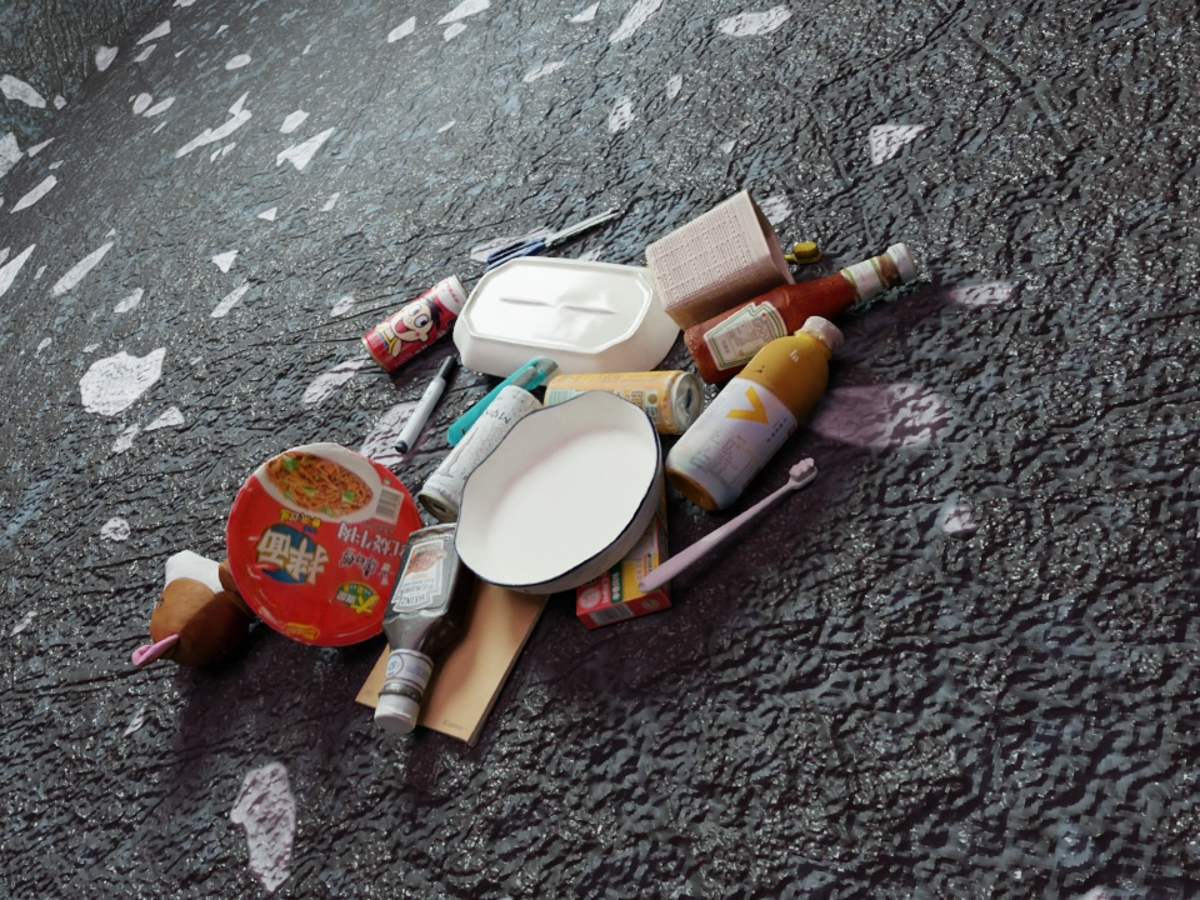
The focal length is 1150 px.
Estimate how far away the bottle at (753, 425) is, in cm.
97.0
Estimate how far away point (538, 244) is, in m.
1.32
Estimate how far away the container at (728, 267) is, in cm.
108.1
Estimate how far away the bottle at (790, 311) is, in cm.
102.8
